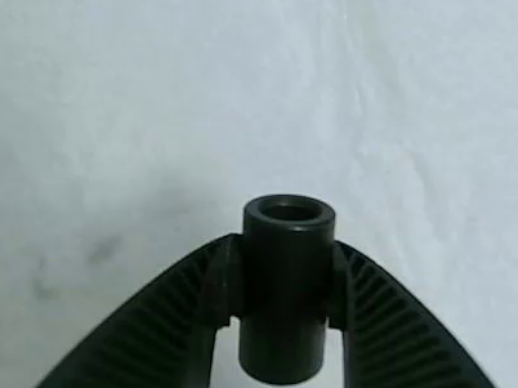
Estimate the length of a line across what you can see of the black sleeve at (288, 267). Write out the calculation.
Real span ≈ 4.4 cm
Opposite edges: (286, 385), (290, 195)
Span in the image = √((290 - 286)² + (385 - 195)²) = 190 px
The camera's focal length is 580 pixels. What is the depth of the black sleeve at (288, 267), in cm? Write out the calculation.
Depth = focal length · real span / span in the image = 580 · 4.4 / 190 = 13.4 cm
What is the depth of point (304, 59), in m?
0.188
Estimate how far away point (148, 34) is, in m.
0.194
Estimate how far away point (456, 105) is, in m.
0.181
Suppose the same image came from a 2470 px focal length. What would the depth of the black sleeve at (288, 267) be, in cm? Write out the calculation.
Depth = focal length · real span / span in the image = 2470 · 4.4 / 190 = 57.2 cm
